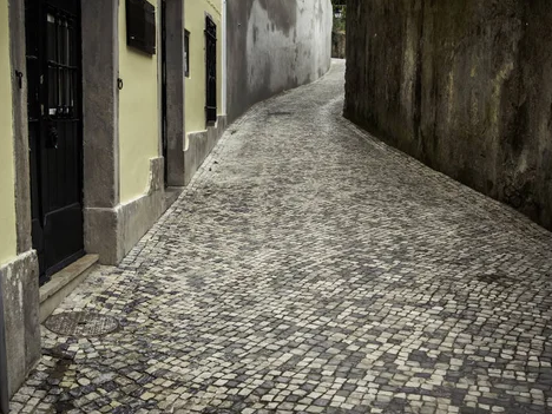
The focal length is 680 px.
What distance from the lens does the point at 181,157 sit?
33.1 feet

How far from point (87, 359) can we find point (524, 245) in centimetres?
463

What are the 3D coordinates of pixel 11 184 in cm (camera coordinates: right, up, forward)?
(-150, 13, 385)

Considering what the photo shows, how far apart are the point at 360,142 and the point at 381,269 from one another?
26.7ft

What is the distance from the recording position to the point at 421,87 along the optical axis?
38.1 feet

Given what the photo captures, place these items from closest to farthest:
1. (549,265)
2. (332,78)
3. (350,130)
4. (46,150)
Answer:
(46,150) < (549,265) < (350,130) < (332,78)

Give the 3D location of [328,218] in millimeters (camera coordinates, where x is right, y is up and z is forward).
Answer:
(628, -141, 8160)

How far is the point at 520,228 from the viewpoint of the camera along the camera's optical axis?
7.70 m

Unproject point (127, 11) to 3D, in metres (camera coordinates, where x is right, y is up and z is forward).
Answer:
(-1.43, 1.89, 6.55)

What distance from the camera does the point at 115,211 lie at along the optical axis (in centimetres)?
620

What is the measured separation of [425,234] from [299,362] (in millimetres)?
3589

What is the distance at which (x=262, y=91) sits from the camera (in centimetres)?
2121

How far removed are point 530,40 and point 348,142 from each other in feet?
20.5

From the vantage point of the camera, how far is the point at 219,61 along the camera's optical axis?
46.9ft

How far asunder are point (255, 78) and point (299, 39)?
6235mm

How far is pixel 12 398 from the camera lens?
12.3 feet

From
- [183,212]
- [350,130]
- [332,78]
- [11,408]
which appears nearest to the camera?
[11,408]

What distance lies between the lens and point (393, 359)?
4270 millimetres

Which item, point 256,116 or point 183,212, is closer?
point 183,212

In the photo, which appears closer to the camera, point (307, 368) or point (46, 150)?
point (307, 368)

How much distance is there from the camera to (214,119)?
13.5 m

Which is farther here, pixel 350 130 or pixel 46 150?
pixel 350 130

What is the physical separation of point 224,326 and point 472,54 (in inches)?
251
